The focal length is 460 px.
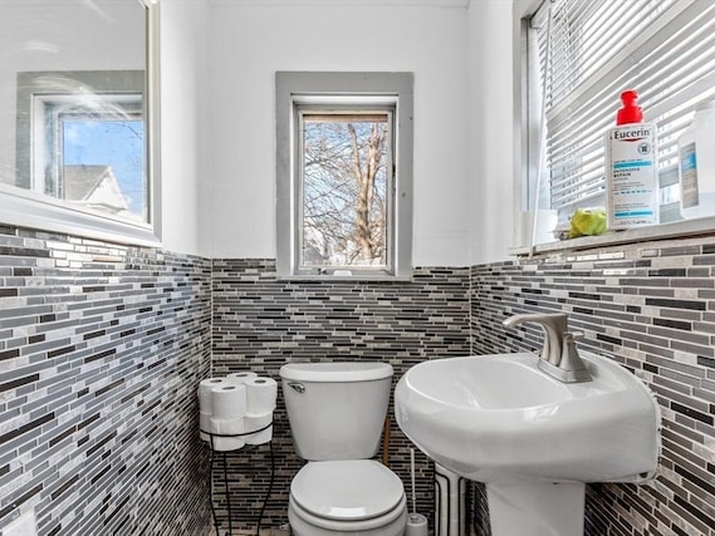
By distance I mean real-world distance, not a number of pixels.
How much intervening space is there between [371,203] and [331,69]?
1.96ft

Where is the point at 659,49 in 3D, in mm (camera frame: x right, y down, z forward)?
(611, -444, 952)

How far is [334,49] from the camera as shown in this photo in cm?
194

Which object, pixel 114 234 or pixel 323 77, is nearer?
pixel 114 234

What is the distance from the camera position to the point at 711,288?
69cm

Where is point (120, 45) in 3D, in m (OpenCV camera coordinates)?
(-0.60, -0.56, 1.14)

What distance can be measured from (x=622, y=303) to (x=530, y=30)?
102cm

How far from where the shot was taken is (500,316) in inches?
64.0

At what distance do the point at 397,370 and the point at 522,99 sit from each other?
1.12 metres

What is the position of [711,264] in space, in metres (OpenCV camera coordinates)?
(0.52, -0.01, 0.69)

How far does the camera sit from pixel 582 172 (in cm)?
126

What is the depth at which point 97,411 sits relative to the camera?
1.01m

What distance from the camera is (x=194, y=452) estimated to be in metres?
1.67

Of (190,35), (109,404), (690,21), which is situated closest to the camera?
(690,21)

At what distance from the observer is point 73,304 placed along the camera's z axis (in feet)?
3.02

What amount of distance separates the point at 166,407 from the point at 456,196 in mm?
1377

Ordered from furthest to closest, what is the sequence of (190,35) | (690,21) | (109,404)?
(190,35) → (109,404) → (690,21)

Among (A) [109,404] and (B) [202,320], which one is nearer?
(A) [109,404]

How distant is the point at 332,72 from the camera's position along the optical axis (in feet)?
6.37

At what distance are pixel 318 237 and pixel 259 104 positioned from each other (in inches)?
24.5

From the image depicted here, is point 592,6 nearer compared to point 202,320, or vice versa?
point 592,6

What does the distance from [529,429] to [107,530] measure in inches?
38.7

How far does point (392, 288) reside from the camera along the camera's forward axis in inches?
76.4
